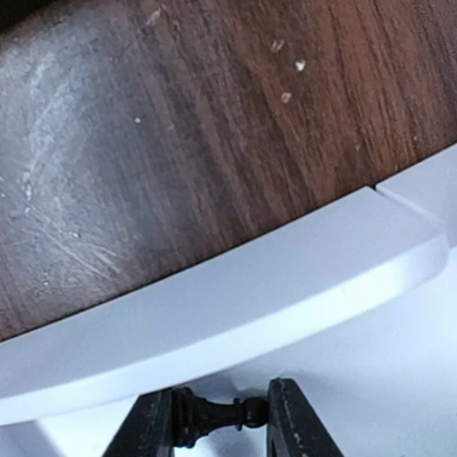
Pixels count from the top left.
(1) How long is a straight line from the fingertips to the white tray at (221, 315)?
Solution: Roughly 4.8 cm.
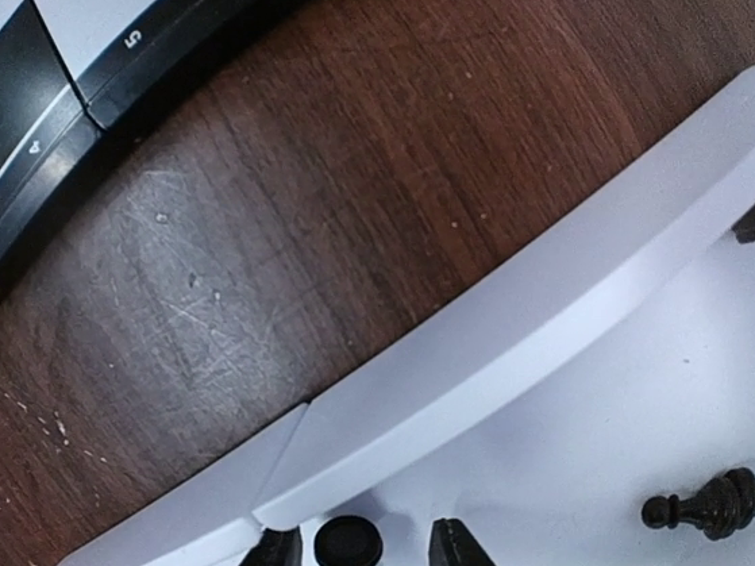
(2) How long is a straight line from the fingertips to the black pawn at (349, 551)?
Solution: Roughly 0.4 cm.
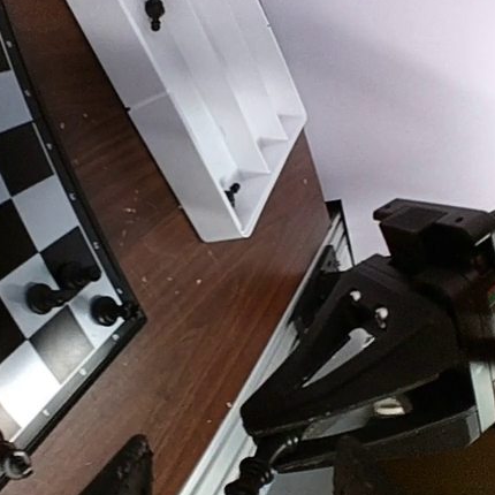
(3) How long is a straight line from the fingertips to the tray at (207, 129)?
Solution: Roughly 31.5 cm.
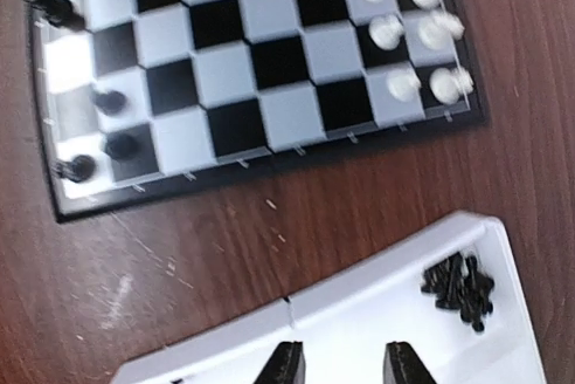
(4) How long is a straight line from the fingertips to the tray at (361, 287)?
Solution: Roughly 12.2 cm.
